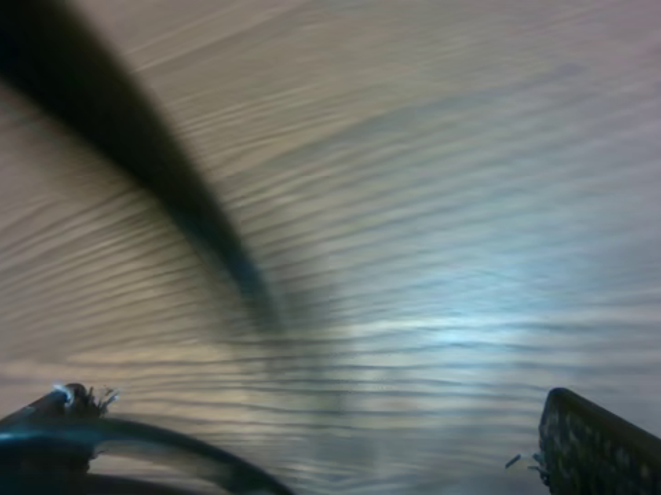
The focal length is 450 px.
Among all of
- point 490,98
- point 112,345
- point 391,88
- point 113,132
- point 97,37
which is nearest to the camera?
point 490,98

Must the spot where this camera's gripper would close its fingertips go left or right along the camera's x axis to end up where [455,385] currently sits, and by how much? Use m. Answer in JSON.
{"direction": "right", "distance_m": 0.060}

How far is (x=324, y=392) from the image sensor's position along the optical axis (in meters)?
0.233

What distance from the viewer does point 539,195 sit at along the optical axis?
0.221 metres

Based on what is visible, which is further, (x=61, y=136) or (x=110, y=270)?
(x=61, y=136)

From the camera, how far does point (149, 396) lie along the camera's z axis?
26.9cm

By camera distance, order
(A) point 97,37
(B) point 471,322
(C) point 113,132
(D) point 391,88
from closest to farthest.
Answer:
1. (B) point 471,322
2. (D) point 391,88
3. (C) point 113,132
4. (A) point 97,37

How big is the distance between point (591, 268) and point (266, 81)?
0.223 meters

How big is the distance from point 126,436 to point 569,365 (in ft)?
0.814

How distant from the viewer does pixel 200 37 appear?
1.086 feet

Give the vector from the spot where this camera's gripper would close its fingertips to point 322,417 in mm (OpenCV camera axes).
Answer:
(-3, 53, 136)

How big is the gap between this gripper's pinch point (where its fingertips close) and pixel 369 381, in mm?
138

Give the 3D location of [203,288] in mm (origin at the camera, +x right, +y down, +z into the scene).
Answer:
(-79, 25, 275)

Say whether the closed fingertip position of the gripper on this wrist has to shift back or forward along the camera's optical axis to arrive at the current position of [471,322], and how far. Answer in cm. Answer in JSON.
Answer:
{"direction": "forward", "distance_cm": 12.2}

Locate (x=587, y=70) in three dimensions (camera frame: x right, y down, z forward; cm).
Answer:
(13.1, -9.0, 22.7)

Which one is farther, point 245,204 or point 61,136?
point 61,136

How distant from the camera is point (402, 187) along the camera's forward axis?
0.246 metres

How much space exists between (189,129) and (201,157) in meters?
0.027

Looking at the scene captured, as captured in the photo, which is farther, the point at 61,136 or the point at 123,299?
the point at 61,136

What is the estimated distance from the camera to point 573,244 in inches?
8.26

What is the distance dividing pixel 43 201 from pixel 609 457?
0.392 meters

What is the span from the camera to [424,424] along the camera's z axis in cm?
21.3

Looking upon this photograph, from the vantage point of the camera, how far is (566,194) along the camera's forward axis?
0.216 m

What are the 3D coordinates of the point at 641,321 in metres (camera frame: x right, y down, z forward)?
(0.134, 0.032, 0.193)

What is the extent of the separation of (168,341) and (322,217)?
0.123 meters

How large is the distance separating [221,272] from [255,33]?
0.564 ft

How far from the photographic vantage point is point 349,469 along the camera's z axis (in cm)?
22.0
